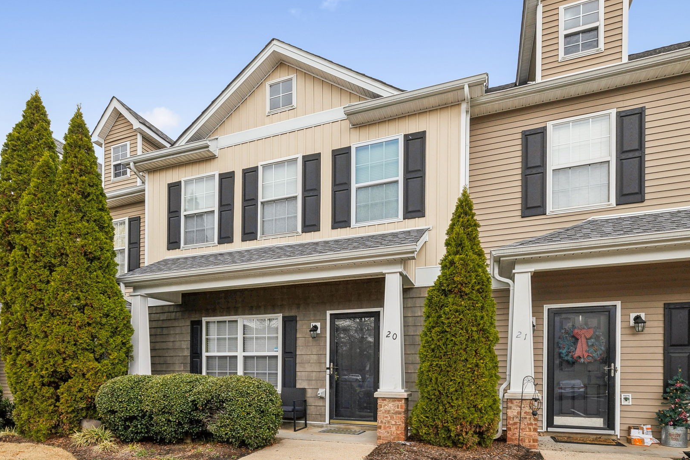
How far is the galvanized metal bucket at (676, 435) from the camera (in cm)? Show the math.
Edge pixels: (661, 436), (687, 436)
Real size ≈ 35.5 cm
Size in the image = 687 - 661 = 26 px
Focal length ≈ 510 px
Depth = focal length * real size / size in the image = 510 * 35.5 / 26 = 696.3 cm
